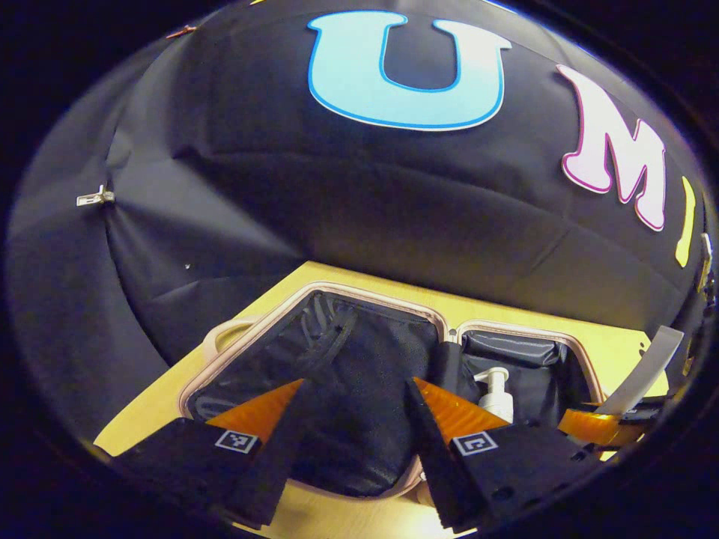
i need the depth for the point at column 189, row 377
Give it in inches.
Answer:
Roughly 8.8 inches
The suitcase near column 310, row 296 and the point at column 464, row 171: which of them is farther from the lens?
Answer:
The suitcase near column 310, row 296
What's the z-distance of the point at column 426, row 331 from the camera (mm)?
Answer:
Roughly 323 millimeters
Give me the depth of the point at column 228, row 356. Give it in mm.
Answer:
Roughly 225 millimeters
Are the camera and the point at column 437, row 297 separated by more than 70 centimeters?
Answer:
Nope
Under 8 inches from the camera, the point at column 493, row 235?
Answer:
Nope
